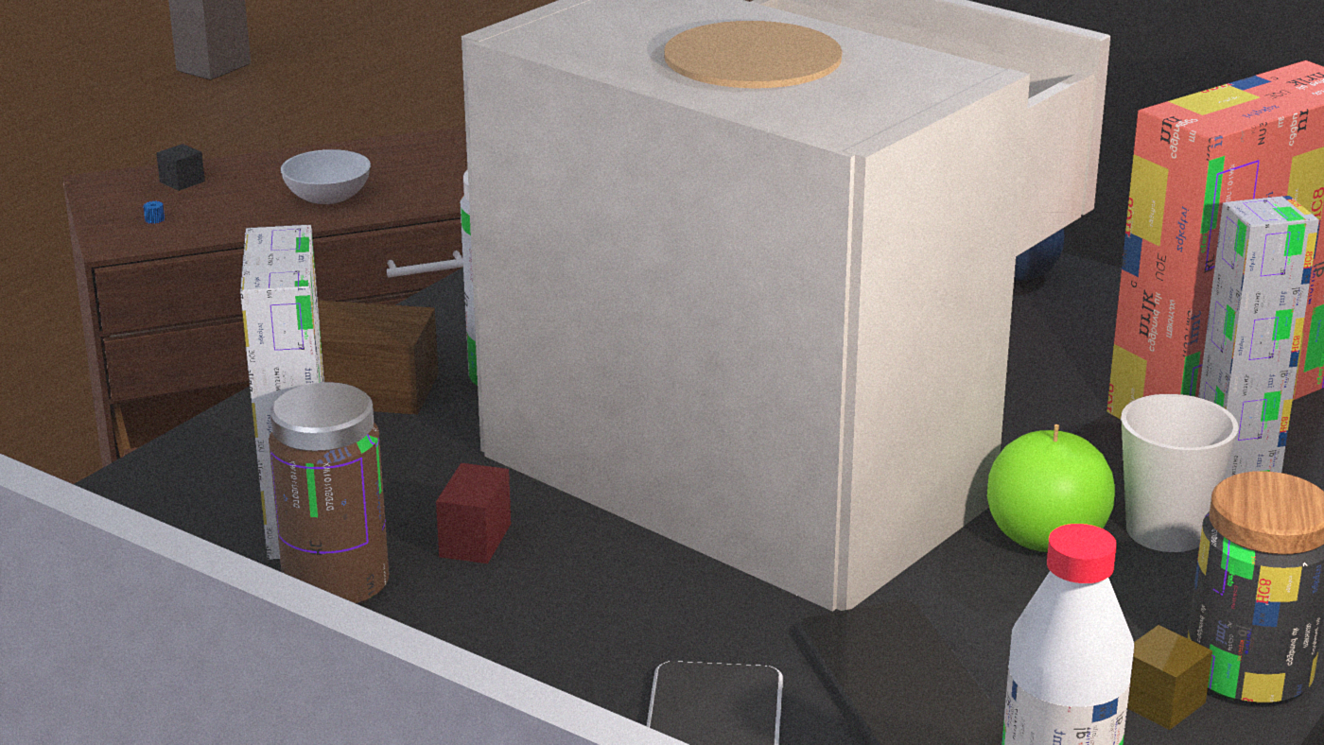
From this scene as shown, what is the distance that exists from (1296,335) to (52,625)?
0.735 m

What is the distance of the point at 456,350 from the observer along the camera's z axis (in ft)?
5.131

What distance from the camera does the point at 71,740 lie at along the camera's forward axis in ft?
3.650

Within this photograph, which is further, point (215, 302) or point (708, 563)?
point (215, 302)

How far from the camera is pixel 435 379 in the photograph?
1.526m

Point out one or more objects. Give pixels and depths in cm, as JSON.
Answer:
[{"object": "cube", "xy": [1168, 677], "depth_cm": 116.7}, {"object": "box", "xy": [1258, 323], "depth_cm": 132.9}]

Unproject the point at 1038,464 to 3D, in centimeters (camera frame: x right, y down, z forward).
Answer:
(21.8, 5.3, 129.8)

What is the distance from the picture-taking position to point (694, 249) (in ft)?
4.080

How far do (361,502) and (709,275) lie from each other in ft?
0.760

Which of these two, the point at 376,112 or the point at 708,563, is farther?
the point at 376,112

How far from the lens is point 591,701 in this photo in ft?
3.944

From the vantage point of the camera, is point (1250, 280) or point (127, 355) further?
point (127, 355)

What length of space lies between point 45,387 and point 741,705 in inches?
99.27

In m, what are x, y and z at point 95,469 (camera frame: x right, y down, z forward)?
(-0.826, 0.141, 3.270)

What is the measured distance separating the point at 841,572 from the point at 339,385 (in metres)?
0.302

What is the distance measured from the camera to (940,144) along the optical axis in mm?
1199

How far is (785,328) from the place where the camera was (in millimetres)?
1221

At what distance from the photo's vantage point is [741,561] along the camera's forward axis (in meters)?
1.312
